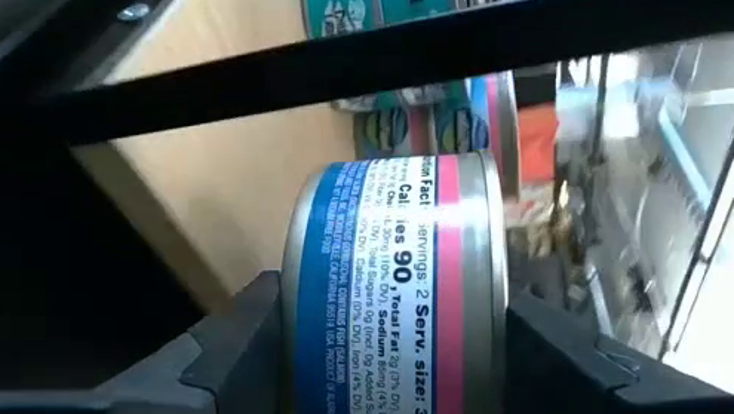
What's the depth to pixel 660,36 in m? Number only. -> 0.073
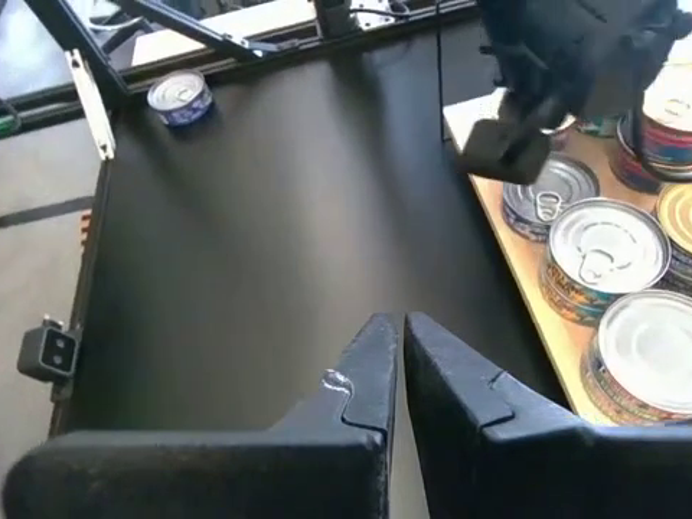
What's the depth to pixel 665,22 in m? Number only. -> 0.227
